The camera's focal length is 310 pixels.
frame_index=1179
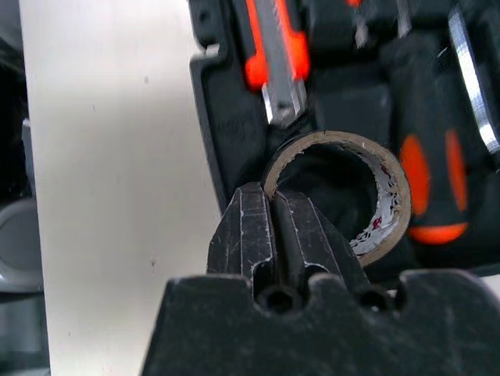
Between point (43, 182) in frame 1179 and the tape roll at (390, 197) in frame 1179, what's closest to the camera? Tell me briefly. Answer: Looks like the tape roll at (390, 197) in frame 1179.
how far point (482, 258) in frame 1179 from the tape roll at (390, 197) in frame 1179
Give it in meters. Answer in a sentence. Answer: I'd say 0.051m.
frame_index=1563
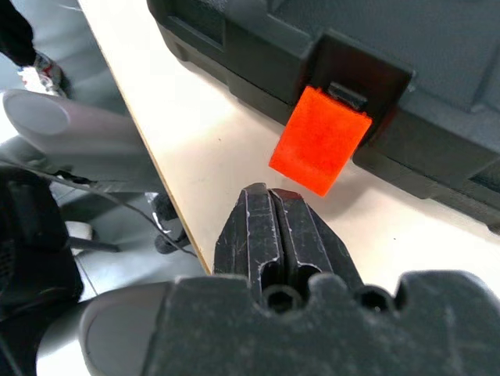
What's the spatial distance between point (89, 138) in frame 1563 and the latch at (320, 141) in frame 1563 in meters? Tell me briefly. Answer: Looks like 0.323m.
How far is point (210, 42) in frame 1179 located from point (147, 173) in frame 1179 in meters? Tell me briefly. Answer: Close to 0.070m.
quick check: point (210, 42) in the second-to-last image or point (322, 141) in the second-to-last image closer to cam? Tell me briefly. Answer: Point (322, 141) in the second-to-last image.
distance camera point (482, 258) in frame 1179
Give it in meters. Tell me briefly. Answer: Estimated at 0.126m.
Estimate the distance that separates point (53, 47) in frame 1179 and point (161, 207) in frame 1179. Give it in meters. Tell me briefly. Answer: Estimated: 0.110m.
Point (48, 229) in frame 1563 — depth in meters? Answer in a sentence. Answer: It's 0.260m away.
